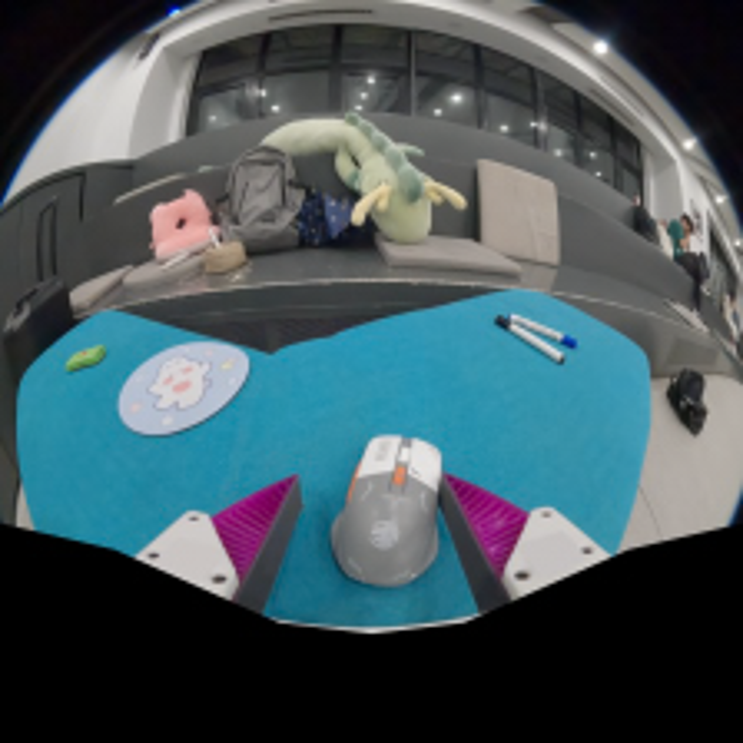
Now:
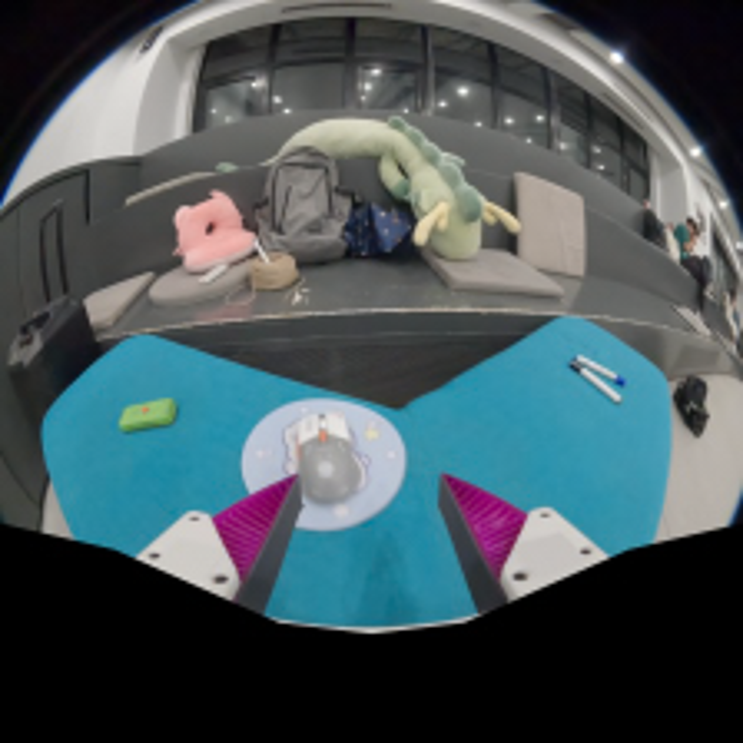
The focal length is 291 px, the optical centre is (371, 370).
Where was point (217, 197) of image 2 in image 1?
[188, 194]
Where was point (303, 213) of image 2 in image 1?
[257, 205]
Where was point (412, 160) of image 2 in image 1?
[363, 151]
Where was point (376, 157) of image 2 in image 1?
[332, 152]
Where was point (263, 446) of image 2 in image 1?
[145, 374]
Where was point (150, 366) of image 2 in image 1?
[104, 330]
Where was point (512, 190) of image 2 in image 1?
[475, 178]
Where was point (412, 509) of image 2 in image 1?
[227, 429]
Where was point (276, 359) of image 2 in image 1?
[213, 333]
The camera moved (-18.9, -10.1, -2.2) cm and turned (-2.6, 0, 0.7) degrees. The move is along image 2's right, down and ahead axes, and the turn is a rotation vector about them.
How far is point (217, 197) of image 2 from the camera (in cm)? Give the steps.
In image 1: (188, 194)
Lens distortion: too large to triangulate
Depth by eye ≈ 86.6 cm
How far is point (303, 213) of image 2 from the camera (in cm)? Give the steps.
In image 1: (257, 205)
Lens distortion: too large to triangulate
Depth by eye ≈ 86.8 cm
